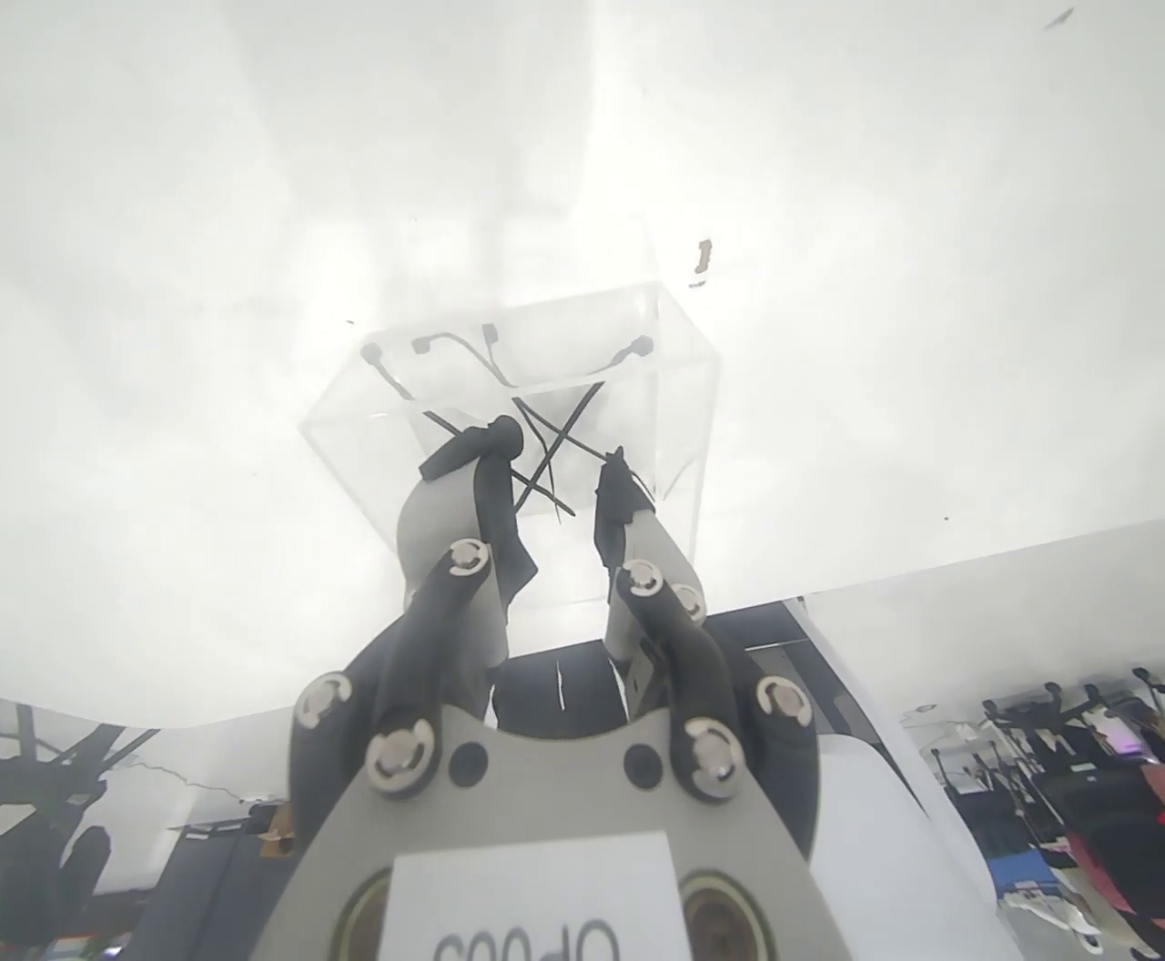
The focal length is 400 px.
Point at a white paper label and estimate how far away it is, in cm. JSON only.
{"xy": [531, 895], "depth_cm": 4.7}
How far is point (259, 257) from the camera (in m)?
0.106
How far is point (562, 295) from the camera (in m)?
0.117
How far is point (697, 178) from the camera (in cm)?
10.0
